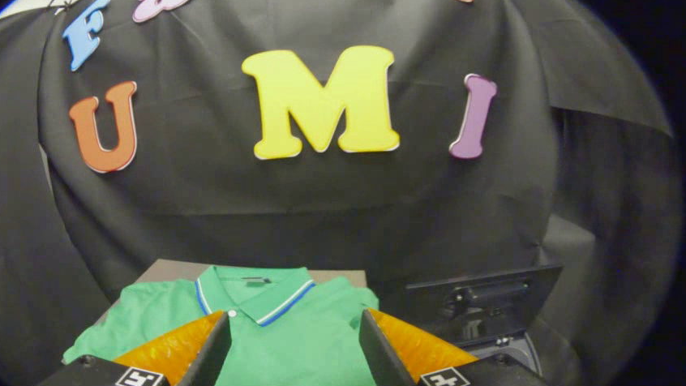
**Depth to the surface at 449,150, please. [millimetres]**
About 711 millimetres

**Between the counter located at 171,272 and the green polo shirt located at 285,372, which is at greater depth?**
The counter

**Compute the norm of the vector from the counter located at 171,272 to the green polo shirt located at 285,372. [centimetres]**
About 29.8 centimetres

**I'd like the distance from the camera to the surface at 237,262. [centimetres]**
About 75.1 centimetres

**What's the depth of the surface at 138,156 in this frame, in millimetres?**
About 584 millimetres

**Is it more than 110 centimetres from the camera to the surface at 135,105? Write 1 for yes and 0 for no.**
0

